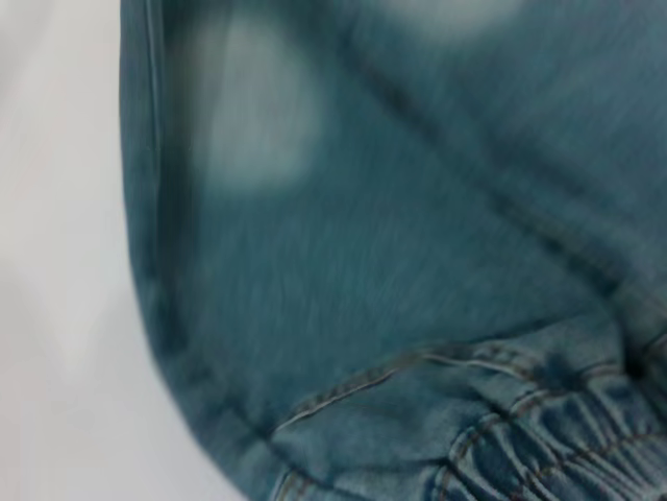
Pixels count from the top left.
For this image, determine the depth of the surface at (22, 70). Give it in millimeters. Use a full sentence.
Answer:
The surface at (22, 70) has a depth from the camera of 519 millimeters.
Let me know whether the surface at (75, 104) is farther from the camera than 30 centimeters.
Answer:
yes
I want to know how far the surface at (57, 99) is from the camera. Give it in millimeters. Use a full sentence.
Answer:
The distance from the camera to the surface at (57, 99) is 481 millimeters.
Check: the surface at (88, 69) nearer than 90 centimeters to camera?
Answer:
yes
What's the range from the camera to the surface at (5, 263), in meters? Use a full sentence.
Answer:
In camera coordinates, the surface at (5, 263) has a depth of 0.398 meters.
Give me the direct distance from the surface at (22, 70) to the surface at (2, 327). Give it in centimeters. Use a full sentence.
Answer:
The distance from the surface at (22, 70) to the surface at (2, 327) is 25.0 centimeters.
